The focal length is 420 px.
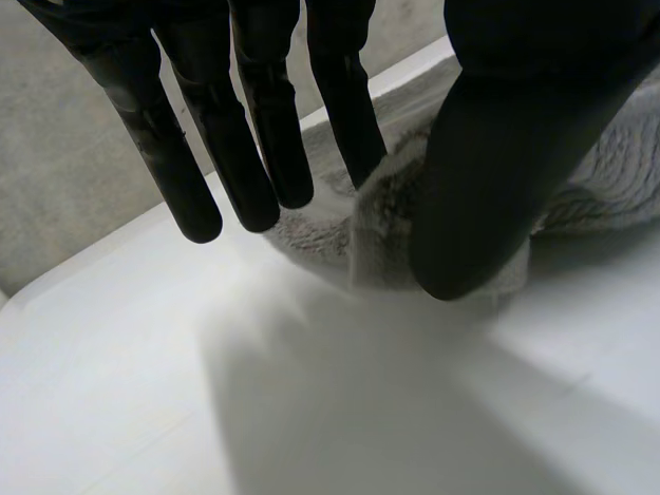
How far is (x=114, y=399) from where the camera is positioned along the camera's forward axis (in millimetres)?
260

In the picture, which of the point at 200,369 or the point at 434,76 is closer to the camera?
the point at 200,369

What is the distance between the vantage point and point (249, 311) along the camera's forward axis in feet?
0.909

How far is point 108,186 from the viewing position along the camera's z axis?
2.002ft

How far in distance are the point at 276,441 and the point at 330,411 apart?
2.9 centimetres

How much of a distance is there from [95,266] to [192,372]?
0.263 meters

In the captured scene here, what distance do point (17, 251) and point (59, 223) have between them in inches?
2.70

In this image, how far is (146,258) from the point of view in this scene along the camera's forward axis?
15.80 inches

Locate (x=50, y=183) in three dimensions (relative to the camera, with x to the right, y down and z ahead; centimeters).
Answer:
(-39.5, -9.1, 58.1)

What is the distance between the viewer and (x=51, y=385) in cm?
29.6

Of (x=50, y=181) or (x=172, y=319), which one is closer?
(x=172, y=319)

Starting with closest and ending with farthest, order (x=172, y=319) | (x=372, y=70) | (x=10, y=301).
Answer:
(x=172, y=319)
(x=10, y=301)
(x=372, y=70)

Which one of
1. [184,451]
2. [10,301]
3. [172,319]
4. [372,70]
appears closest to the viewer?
[184,451]

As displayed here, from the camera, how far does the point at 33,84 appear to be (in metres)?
0.546

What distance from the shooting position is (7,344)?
38.1 cm

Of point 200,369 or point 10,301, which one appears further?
point 10,301

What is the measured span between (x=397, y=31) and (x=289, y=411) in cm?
70.7

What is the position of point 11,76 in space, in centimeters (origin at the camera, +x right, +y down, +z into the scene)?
(-41.3, -22.2, 53.5)

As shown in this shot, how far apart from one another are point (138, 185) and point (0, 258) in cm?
21.2

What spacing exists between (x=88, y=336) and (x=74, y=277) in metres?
0.156

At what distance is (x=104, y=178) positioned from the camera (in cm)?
60.6

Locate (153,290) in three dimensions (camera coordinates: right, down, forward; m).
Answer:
(-0.147, 0.036, 0.344)

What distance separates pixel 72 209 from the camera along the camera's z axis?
0.600 m
